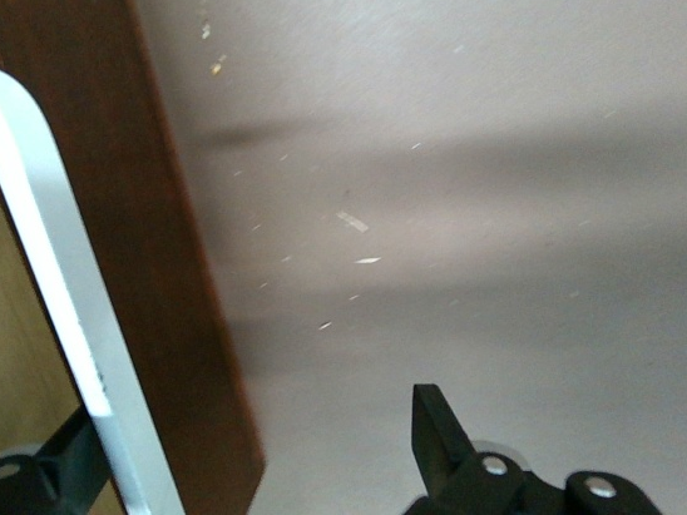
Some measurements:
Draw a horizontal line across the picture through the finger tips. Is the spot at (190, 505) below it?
yes
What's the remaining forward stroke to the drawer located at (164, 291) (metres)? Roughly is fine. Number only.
0.07
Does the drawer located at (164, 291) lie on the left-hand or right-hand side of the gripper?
left
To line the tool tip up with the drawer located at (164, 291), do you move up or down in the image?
up
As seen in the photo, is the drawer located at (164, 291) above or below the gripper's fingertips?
above
